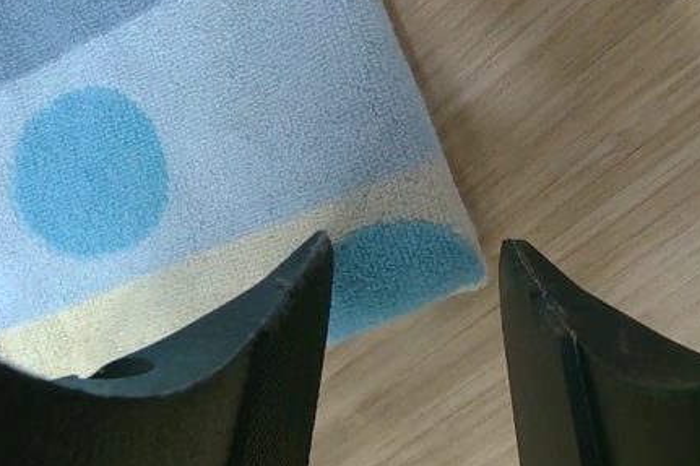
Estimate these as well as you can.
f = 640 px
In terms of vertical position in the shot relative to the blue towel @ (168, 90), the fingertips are further down.
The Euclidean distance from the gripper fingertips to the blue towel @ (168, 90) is 0.074 metres.
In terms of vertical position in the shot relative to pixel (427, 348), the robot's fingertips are further up.
